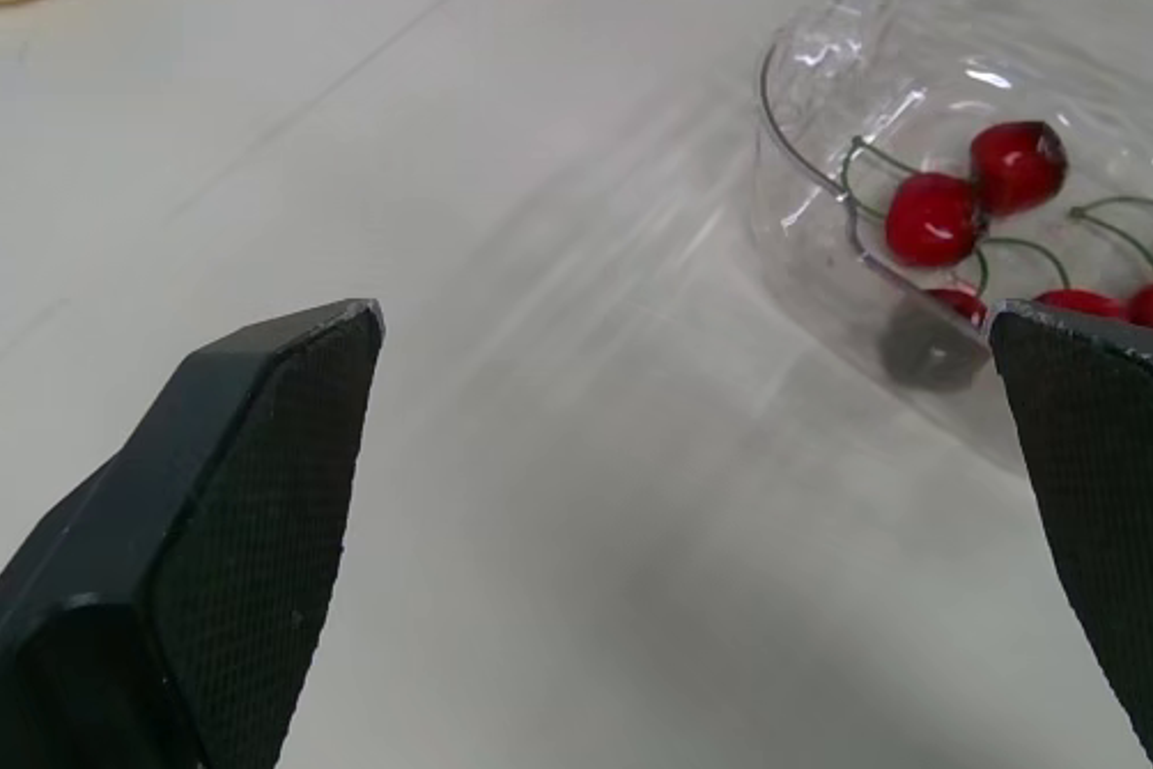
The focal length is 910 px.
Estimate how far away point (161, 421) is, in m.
0.07
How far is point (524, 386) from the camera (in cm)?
26.7
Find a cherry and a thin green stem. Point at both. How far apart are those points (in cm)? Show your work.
Cherry: at (1020, 159), depth ≈ 27.9 cm
Thin green stem: at (1076, 214), depth ≈ 29.7 cm
Gap across the image ≈ 3.1 cm
Depth gap = 29.7 − 27.9 = 1.8 cm
Distance = √(gap across the image² + depth gap²) = √(3.1² + 1.8²) = 3.6 cm
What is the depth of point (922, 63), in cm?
33.3
